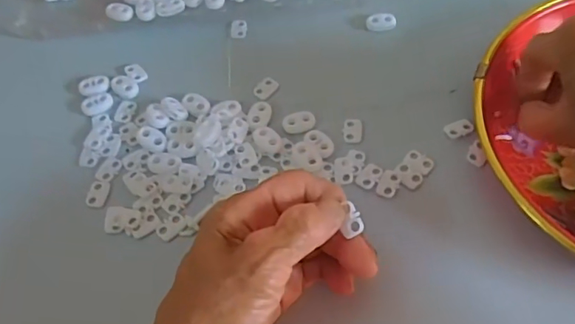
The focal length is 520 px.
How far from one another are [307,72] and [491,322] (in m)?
0.204

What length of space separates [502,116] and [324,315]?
6.83 inches

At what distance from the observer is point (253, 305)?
232mm

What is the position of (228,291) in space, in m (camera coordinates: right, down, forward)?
(-0.026, 0.056, 0.228)

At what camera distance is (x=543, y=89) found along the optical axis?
12.68 inches

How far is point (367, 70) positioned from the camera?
37.8 centimetres

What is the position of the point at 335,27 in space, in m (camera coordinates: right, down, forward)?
(0.036, -0.102, 0.397)

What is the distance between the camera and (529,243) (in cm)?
29.7

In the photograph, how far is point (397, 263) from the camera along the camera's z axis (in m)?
0.304

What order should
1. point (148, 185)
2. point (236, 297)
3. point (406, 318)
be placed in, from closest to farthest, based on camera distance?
point (236, 297)
point (406, 318)
point (148, 185)

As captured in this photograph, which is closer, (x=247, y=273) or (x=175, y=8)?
(x=247, y=273)

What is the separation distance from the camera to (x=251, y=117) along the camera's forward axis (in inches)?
13.93

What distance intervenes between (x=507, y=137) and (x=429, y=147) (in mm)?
49

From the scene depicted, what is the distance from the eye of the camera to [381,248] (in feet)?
1.007

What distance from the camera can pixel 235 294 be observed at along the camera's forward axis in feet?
0.746

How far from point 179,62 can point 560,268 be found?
0.284 m

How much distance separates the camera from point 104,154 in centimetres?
34.7

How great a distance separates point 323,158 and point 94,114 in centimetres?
16.3

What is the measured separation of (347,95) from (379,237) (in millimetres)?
108

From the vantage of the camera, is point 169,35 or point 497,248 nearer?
point 497,248

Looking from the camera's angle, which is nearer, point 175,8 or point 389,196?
point 389,196

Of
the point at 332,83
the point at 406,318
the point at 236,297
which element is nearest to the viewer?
the point at 236,297

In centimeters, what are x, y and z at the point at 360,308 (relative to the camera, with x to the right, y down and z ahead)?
(4.1, 8.2, 29.3)
